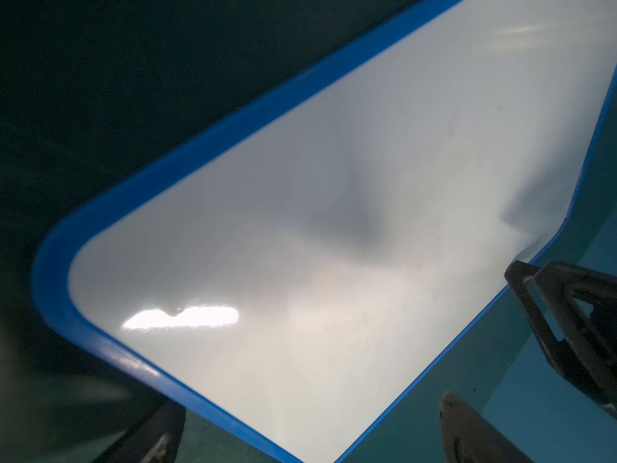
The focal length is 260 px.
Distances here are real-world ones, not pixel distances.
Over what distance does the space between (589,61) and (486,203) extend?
0.083m

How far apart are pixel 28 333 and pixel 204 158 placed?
0.059 metres

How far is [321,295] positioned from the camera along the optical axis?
108 millimetres

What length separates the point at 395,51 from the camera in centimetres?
8.1

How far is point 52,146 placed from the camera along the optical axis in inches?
2.12

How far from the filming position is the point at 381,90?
8.4 cm

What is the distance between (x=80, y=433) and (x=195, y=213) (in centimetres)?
7.7

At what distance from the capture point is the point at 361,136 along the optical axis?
0.288 ft

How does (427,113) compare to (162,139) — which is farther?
(427,113)

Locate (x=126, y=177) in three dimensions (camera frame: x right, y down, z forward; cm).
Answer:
(-4.3, -1.2, 6.2)

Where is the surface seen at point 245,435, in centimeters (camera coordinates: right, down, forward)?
(-3.0, 9.0, 11.8)

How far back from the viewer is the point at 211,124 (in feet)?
0.218

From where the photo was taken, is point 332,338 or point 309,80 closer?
point 309,80

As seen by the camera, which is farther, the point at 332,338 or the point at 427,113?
the point at 332,338

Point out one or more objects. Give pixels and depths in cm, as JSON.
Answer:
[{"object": "whiteboard", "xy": [345, 240], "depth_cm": 10.4}]

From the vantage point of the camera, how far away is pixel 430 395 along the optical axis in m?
0.241

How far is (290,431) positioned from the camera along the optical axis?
0.136m

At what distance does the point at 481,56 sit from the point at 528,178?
3.76 inches
